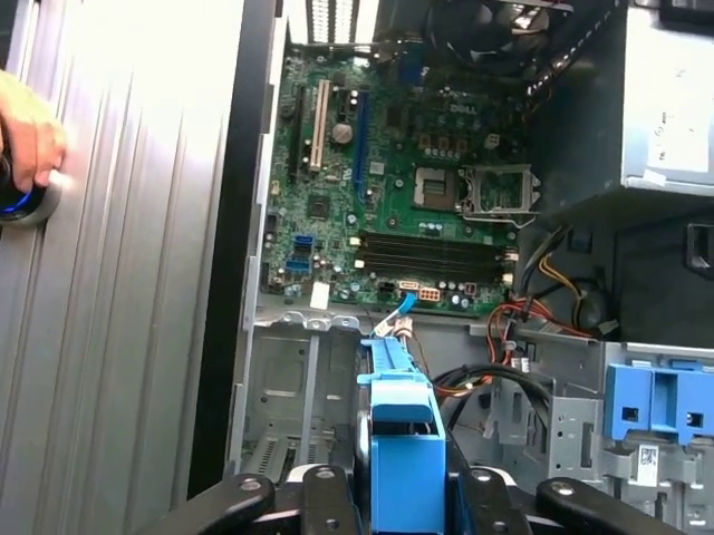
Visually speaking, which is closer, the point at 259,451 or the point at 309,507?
the point at 309,507

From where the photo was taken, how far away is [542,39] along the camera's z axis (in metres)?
0.35

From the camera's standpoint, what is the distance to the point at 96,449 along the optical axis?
408mm

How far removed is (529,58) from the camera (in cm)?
36.7

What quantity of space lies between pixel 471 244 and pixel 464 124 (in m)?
0.12

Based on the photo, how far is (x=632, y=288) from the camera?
1.375 ft

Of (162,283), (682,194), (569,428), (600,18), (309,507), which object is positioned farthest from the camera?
(162,283)

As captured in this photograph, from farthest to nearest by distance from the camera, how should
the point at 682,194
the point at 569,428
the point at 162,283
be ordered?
the point at 162,283, the point at 682,194, the point at 569,428

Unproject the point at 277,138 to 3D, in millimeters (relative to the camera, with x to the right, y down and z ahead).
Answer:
(-76, -129, 422)

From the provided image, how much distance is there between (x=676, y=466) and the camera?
0.916 ft

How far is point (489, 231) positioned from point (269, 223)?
0.697 feet

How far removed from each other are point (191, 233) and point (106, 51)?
0.672 feet

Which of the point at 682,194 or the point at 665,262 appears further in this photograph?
the point at 665,262

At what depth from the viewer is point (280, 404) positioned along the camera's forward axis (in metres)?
0.42

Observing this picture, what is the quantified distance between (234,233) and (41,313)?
28.0cm

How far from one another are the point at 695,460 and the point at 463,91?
35.9cm

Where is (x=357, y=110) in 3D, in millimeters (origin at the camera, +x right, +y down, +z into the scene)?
(1, -158, 429)

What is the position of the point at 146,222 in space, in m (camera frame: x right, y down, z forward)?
(-0.205, -0.049, 0.428)

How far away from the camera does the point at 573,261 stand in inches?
17.62

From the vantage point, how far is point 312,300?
14.13 inches

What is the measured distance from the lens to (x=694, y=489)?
0.920 ft

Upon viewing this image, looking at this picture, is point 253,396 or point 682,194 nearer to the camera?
point 682,194
